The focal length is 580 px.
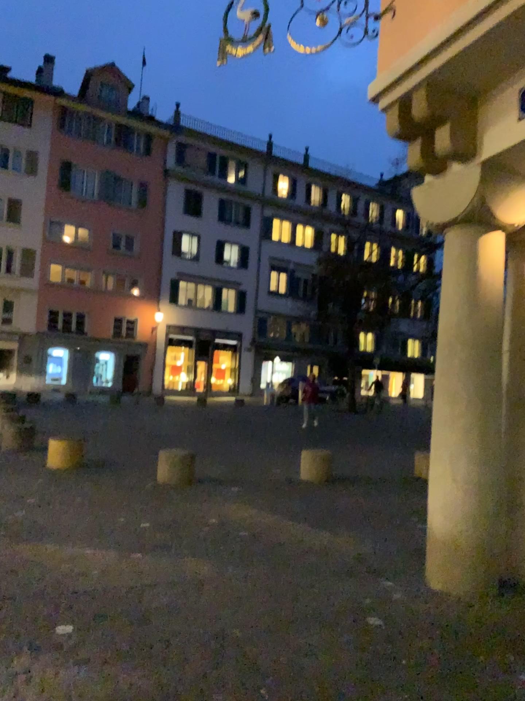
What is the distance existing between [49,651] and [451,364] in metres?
3.16

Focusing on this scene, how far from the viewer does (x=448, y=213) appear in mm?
4355

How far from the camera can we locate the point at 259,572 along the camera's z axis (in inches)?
165

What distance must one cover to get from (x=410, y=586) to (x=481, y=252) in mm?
2502

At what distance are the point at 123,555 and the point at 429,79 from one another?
4016 millimetres

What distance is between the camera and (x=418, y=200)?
14.9 ft

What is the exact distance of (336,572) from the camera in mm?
4367

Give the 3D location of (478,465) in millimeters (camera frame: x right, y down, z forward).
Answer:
(1581, 892, 4234)

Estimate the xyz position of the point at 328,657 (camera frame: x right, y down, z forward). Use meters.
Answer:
(0.34, 1.58, 2.93)

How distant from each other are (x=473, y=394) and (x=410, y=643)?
185 cm

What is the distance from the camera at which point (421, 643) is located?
3.18m

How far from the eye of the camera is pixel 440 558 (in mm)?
4125

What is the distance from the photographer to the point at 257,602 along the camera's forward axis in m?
3.61

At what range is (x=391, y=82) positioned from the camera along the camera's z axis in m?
4.20

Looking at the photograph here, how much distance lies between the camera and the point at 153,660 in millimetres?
2807

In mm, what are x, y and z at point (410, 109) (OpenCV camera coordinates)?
(1081, -1694, 4227)

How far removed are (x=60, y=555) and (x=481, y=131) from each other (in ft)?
14.0
